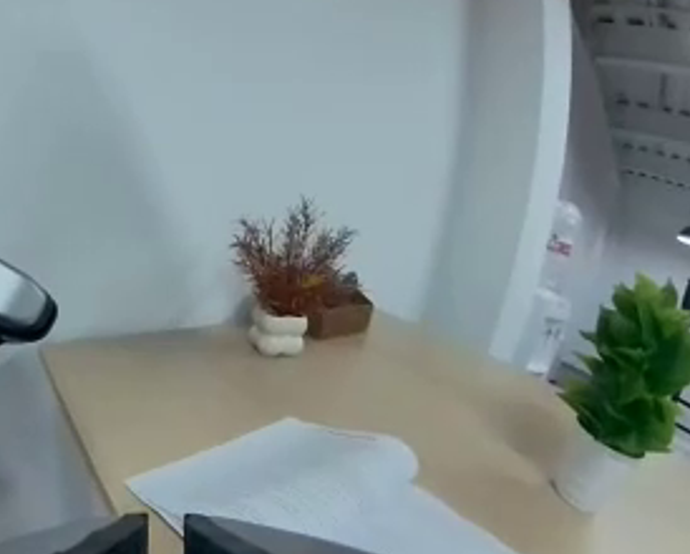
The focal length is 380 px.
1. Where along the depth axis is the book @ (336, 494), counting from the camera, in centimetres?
30.5
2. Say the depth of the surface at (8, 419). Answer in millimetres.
460
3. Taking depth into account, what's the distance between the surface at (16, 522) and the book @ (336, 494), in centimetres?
74.7
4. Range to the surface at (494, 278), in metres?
1.545
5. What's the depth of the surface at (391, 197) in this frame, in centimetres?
122.9
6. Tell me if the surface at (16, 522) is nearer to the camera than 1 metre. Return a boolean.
true
